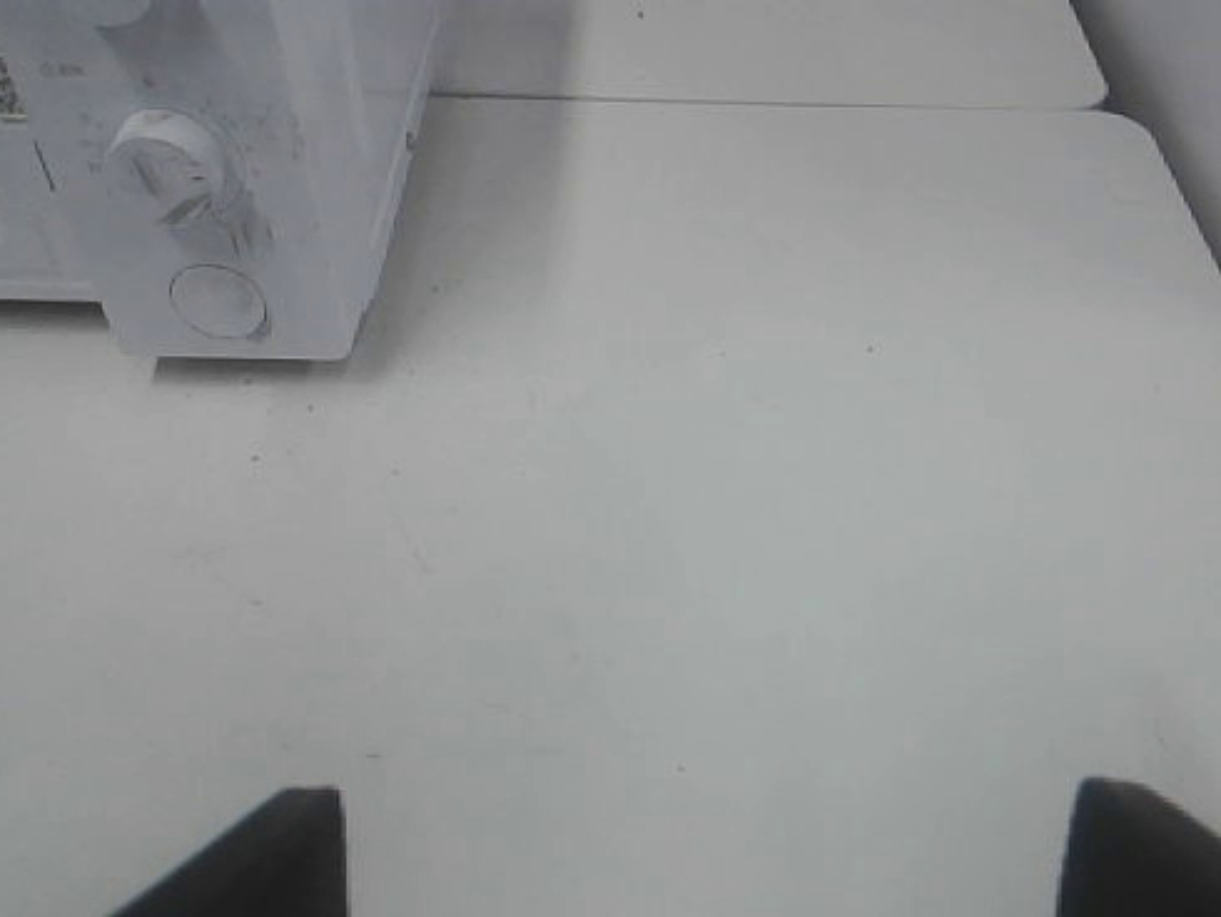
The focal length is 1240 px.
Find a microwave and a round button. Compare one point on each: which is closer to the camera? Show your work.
Microwave: pixel (183, 163), depth ~ 42.8 cm
Round button: pixel (220, 300), depth ~ 48.9 cm
Comparison: 42.8 < 48.9
Closer to the camera: microwave
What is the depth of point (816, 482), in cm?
49.5
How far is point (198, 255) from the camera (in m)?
0.474
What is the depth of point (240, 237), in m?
0.468
